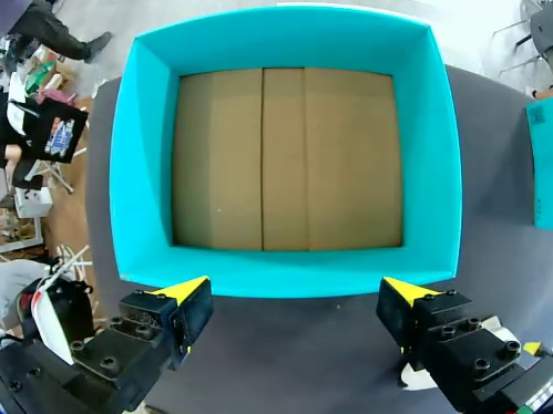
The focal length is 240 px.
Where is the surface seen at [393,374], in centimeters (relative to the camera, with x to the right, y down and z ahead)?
(22.9, 35.3, 34.5)

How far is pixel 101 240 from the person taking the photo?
14.64 inches

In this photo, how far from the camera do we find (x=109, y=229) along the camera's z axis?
0.368 meters

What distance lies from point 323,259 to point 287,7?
30.7cm

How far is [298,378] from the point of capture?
359 millimetres

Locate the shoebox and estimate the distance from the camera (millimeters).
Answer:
(299, 26), 215 millimeters

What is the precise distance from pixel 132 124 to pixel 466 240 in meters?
0.550

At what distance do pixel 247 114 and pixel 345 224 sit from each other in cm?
21.6

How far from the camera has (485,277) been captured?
31.8 centimetres

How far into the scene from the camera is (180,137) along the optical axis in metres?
0.340

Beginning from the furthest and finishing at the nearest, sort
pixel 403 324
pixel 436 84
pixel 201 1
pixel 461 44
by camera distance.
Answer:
pixel 201 1
pixel 461 44
pixel 436 84
pixel 403 324

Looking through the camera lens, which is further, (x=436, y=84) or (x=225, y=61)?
(x=225, y=61)

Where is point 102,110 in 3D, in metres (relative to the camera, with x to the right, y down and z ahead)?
(-0.367, -0.190, 0.355)

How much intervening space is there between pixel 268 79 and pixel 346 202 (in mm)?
221

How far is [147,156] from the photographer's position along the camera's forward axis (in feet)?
0.914

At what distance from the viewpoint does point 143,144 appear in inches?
10.47

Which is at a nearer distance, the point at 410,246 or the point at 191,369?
the point at 410,246

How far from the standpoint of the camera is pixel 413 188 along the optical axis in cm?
28.4
